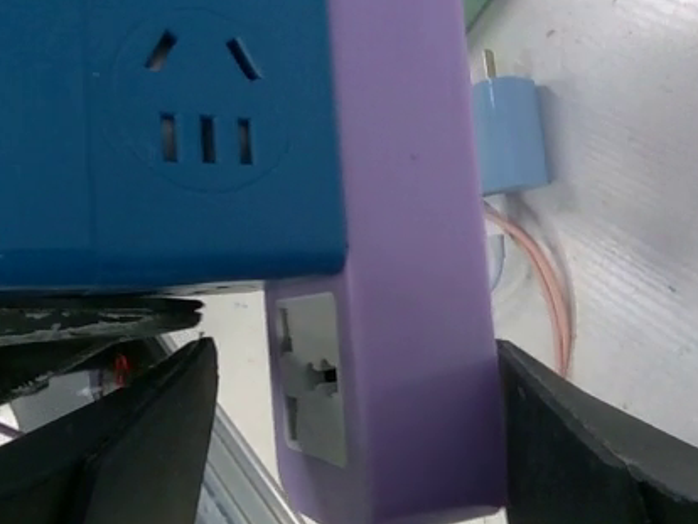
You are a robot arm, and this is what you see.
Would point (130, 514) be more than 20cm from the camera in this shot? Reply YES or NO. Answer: NO.
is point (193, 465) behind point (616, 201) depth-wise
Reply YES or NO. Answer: NO.
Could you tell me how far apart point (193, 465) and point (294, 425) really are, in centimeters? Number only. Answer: 2.2
